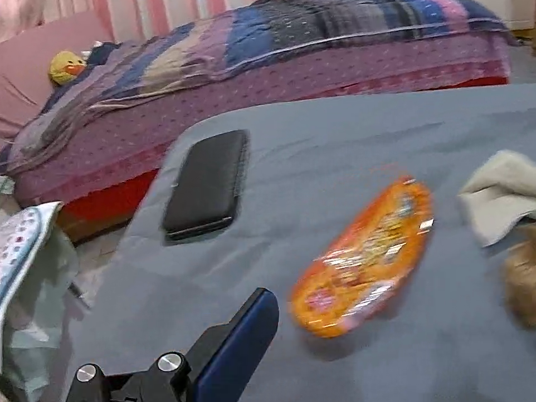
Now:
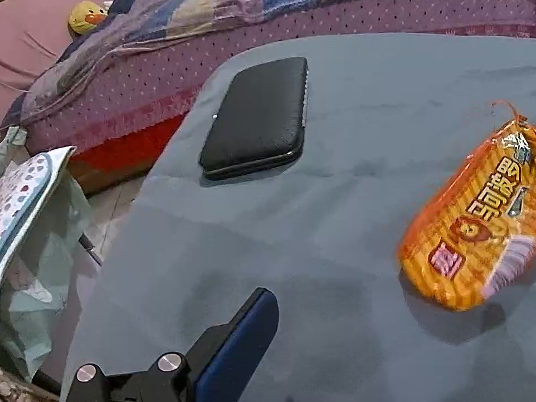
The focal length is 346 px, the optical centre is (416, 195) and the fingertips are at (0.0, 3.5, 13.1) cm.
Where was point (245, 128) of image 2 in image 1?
[196, 197]
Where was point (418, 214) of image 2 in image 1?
[309, 266]
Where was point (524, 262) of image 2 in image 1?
[382, 301]
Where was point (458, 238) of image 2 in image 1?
[336, 284]
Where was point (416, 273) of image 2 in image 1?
[299, 311]
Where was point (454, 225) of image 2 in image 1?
[335, 273]
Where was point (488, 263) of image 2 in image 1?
[353, 302]
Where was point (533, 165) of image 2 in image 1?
[413, 218]
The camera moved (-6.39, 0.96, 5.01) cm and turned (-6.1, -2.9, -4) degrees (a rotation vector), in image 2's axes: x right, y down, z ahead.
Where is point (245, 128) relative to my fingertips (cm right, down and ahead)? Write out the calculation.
Match in image 1: (196, 197)
Lens distortion: too large to triangulate
Depth by eye ≈ 23.3 cm
Right of the camera ≈ -12.8 cm
Down from the camera ≈ -5.0 cm
From the fingertips = (right, down, depth) - fingertips = (-12.8, -5.0, 23.3) - (0.0, 3.5, 13.1) = (-12.8, -8.5, 10.2) cm
Between the fingers? no
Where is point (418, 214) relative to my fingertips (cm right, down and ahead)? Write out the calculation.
Match in image 1: (309, 266)
Lens distortion: small
Corrected for the turn = (309, 266) rotated by (6.1, 2.9, 4) degrees = (326, 221)
Disparity in x = 326 - 418 = -92 px
Pixels from centre = 326 - 416 = -90 px
Depth = (focal length * move right - pixels from centre * move ahead) / disparity = (346 * (-6.39) - (-90) * 5.01) / (-92) = (-2210.94 - (-450.9)) / (-92) = -1760.04 / (-92) = 19.1 cm
Right of the camera = (x - centre x) * depth / focal length = (418 - 416) * 19.1 / 346 = 0.1 cm
Down from the camera = (y - centre y) * depth / focal length = (214 - 195) * 19.1 / 346 = 1.0 cm
From the fingertips = (right, down, depth) - fingertips = (0.1, 1.0, 19.1) - (0.0, 3.5, 13.1) = (0.1, -2.5, 6.0) cm
Between the fingers? no
